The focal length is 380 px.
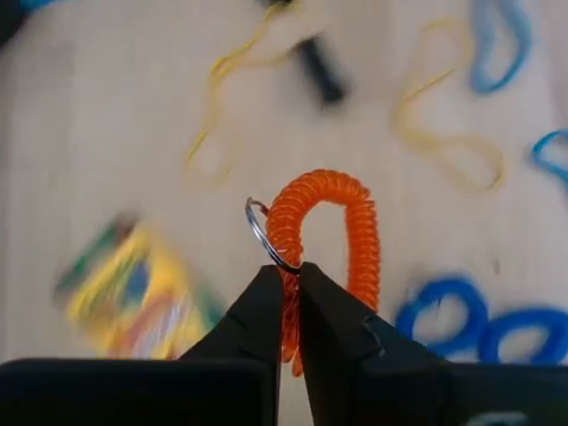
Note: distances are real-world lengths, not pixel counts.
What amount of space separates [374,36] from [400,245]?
0.146 m

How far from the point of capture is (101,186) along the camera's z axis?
261mm

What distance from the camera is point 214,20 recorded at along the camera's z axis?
0.277 m

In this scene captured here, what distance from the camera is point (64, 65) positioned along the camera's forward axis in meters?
0.274

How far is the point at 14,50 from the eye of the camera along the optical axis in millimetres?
276

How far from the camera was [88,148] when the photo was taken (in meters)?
0.265

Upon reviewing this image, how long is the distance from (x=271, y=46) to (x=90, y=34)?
0.453ft

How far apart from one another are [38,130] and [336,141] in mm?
217

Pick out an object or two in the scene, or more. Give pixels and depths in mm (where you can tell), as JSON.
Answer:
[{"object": "blue coil", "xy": [484, 326], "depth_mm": 244}, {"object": "orange coil", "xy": [363, 243]}, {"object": "crayon box", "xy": [135, 290], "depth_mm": 239}]

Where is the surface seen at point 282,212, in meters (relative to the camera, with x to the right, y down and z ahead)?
(-0.001, 0.000, 0.110)

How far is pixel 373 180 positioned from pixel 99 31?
22.9 cm

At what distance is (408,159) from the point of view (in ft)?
0.855

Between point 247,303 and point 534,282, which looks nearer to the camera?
point 247,303

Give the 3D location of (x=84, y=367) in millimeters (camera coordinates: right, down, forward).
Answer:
(-18, 14, 33)

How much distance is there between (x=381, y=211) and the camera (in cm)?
25.6

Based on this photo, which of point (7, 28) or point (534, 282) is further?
point (7, 28)

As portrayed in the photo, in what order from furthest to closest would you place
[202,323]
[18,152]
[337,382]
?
[18,152] > [202,323] > [337,382]

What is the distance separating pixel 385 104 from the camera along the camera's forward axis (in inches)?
10.47
